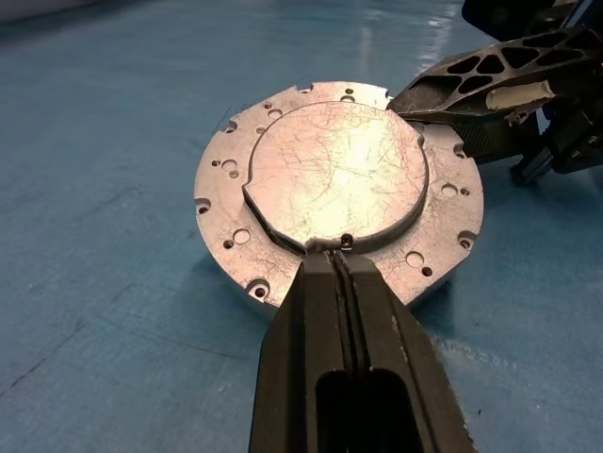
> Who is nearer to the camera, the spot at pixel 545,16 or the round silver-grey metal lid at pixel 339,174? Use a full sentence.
For the spot at pixel 545,16 versus the round silver-grey metal lid at pixel 339,174, closer to the camera is the round silver-grey metal lid at pixel 339,174.
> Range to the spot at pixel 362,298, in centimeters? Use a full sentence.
Along the camera's viewing axis, the spot at pixel 362,298 is 7.3 centimeters out.
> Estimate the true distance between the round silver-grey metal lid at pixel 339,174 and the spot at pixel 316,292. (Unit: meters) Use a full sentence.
A straight line from the round silver-grey metal lid at pixel 339,174 to the spot at pixel 316,292 would be 0.055 meters long.
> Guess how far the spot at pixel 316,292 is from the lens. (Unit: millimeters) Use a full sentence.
Along the camera's viewing axis, the spot at pixel 316,292 is 75 millimeters out.
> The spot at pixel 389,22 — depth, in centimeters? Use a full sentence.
In this image, the depth of the spot at pixel 389,22 is roughly 42.8 centimeters.
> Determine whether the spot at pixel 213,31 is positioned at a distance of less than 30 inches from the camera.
yes
